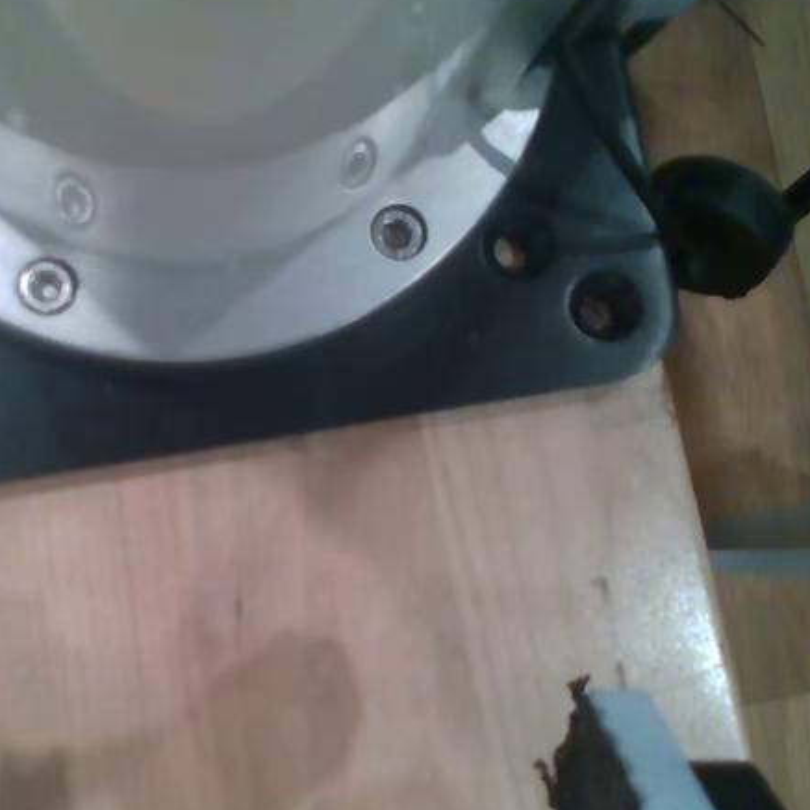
Measure the width of the black knob at pixel x=720, y=228 from the image. [m]
0.023 meters

